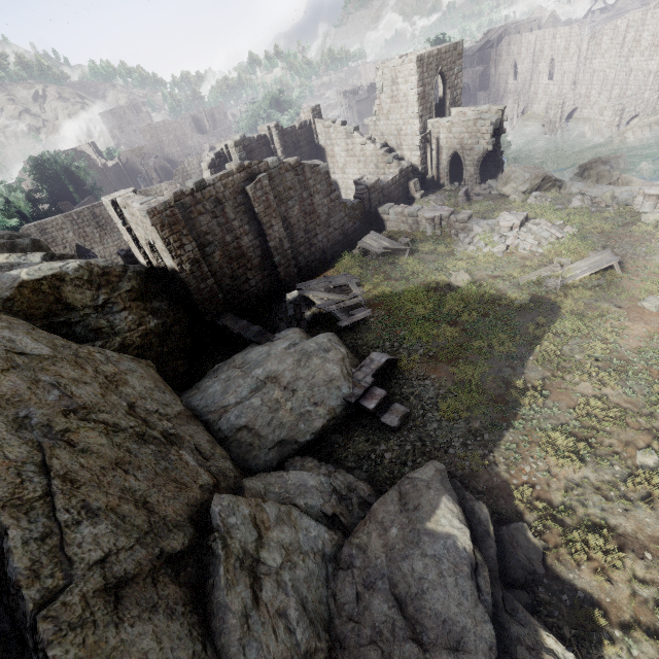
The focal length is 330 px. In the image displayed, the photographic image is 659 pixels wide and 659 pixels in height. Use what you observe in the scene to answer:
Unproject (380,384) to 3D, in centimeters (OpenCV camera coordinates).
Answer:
(194, 210, 1253)

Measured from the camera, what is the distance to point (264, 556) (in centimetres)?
633

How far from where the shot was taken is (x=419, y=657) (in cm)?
530

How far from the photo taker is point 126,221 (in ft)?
56.5

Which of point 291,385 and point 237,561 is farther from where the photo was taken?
point 291,385

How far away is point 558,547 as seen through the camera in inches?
287

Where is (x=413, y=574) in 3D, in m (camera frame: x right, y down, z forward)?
(1.62, 4.72, 6.36)

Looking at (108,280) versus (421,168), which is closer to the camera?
(108,280)

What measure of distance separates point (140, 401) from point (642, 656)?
12.1 metres

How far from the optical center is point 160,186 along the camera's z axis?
31.7 metres

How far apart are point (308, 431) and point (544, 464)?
6.75 m

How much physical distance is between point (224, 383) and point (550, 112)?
182 feet

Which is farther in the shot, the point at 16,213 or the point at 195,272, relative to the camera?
the point at 16,213

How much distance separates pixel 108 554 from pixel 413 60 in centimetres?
3299

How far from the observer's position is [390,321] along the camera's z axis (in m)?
15.5

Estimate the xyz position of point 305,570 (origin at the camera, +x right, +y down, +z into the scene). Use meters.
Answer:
(-0.47, 4.70, 6.41)

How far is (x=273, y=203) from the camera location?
17.8m

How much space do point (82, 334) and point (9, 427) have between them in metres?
6.77

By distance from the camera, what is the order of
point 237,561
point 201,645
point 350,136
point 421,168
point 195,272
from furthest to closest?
1. point 421,168
2. point 350,136
3. point 195,272
4. point 237,561
5. point 201,645

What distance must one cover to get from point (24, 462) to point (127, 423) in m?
2.44

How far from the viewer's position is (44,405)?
23.0ft

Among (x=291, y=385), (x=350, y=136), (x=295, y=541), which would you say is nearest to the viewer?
(x=295, y=541)

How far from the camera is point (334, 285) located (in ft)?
58.8
